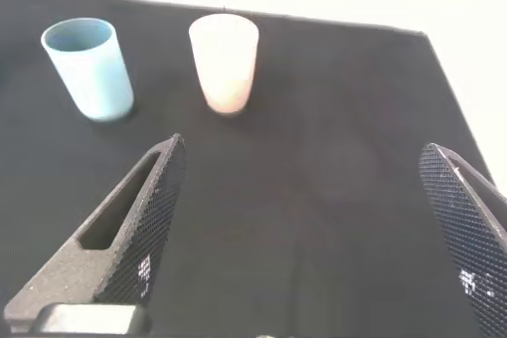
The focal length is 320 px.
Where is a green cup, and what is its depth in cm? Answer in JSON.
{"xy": [88, 66], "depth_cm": 34.1}
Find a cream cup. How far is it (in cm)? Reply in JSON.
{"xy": [225, 62], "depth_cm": 36.2}
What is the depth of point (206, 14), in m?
0.599
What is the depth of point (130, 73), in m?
0.473
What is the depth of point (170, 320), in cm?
27.4
